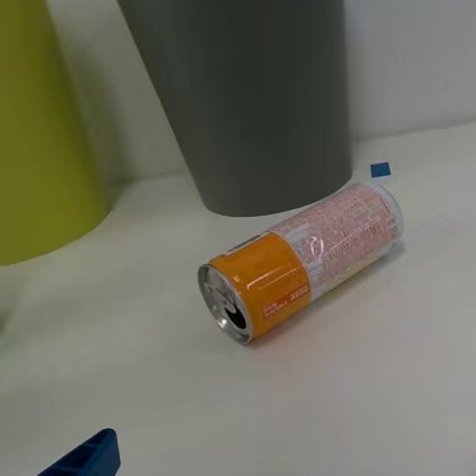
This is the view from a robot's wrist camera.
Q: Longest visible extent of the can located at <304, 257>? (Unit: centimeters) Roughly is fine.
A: approximately 14 centimeters
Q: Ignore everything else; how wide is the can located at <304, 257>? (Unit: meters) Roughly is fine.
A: approximately 0.05 meters
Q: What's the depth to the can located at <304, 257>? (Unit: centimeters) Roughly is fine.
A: approximately 29 centimeters
